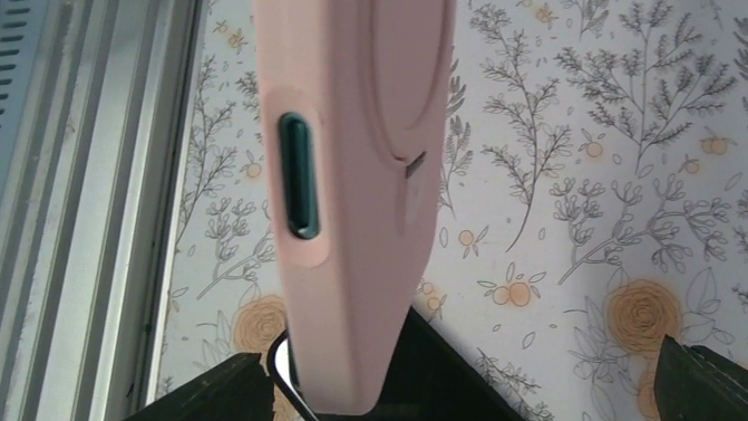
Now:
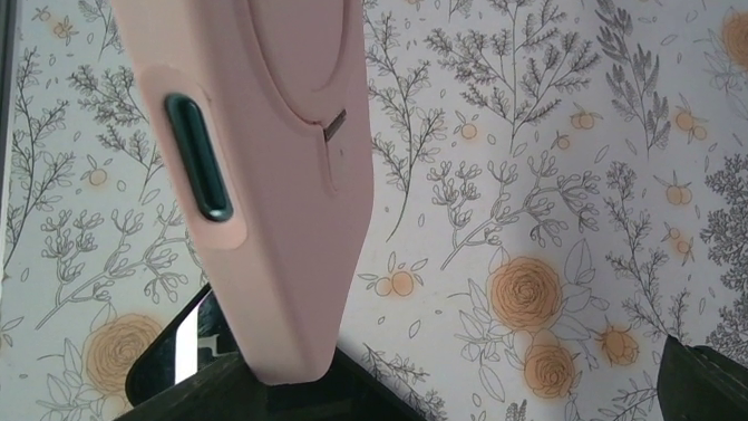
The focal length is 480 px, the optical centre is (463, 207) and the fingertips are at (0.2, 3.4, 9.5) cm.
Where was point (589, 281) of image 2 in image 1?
[712, 312]
